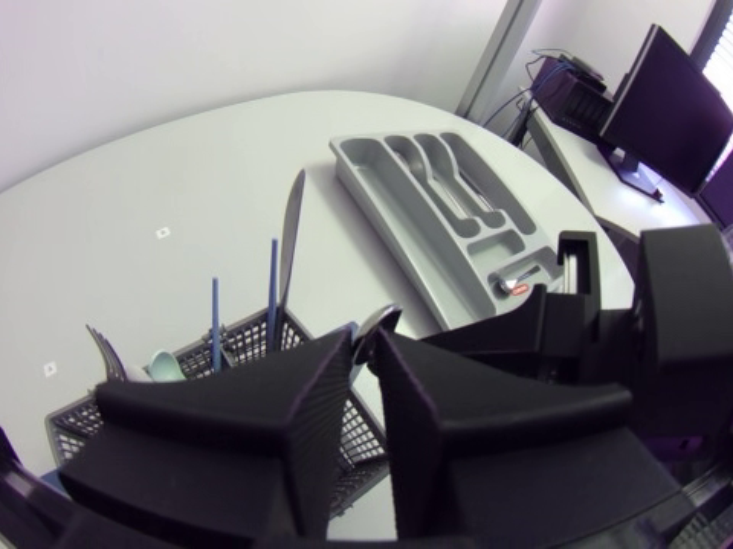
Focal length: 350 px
1. The spot at 625,317 or the spot at 141,253: which one is farther away from the camera?
[A] the spot at 141,253
[B] the spot at 625,317
A
2. So how far away from us is the spot at 487,177 in this picture?
[A] 109 cm
[B] 60 cm
[C] 33 cm
[D] 198 cm
B
3. How far does the spot at 576,38 lie from the point of view of this shot?
[A] 132 cm
[B] 225 cm
A
4. How much distance separates the camera from the spot at 367,231?
[A] 88 cm
[B] 157 cm
[C] 49 cm
C
